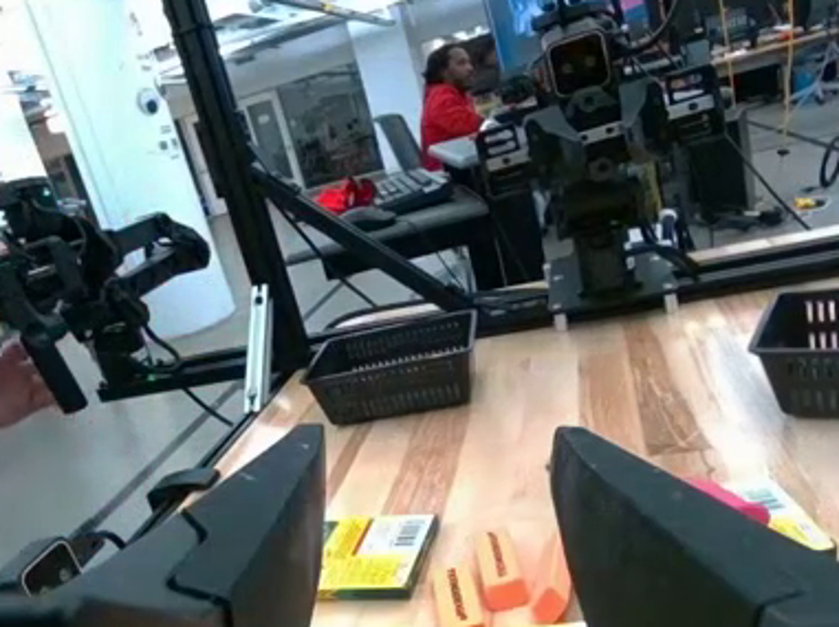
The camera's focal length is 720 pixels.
Would you say the orange eraser at (500, 575) is less than 0.1 meters from the gripper's fingertips? (Y/N)
N

